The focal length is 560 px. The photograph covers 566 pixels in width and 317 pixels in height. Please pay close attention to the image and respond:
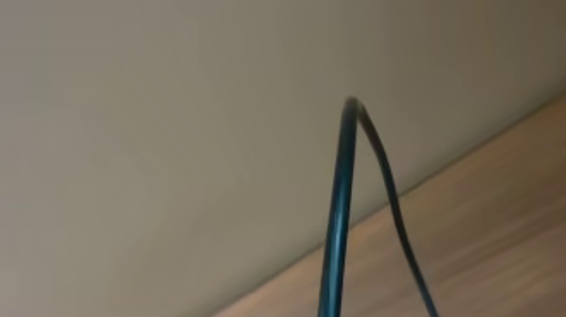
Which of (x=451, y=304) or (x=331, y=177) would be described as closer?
(x=451, y=304)

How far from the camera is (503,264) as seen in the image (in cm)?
54.0

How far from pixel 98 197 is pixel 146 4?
0.20m

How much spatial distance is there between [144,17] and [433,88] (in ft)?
0.96

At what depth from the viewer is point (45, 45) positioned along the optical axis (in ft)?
1.40

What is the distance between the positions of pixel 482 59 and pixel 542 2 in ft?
0.26

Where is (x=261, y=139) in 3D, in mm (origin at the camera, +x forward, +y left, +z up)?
(549, 20, 18)

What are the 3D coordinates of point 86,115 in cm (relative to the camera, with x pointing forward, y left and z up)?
(47.8, 16.3, 3.6)

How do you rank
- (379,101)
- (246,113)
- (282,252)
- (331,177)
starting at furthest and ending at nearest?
(282,252), (331,177), (379,101), (246,113)

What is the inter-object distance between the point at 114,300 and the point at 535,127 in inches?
20.40

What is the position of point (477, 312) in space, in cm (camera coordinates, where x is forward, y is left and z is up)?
(52.8, -19.0, -15.0)

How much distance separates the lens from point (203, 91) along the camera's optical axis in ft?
1.62

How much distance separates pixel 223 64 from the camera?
0.48 metres

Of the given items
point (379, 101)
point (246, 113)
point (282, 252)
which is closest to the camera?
point (246, 113)

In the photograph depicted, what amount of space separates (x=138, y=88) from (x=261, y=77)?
4.17 inches

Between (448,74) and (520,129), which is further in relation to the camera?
(520,129)

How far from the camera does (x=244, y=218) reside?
2.028 feet

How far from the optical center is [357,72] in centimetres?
52.5

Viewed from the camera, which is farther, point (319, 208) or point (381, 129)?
point (319, 208)

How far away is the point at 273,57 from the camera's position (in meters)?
0.49

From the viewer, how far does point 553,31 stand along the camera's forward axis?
55.6 centimetres

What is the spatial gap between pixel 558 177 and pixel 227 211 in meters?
0.35

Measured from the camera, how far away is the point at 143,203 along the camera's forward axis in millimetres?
563
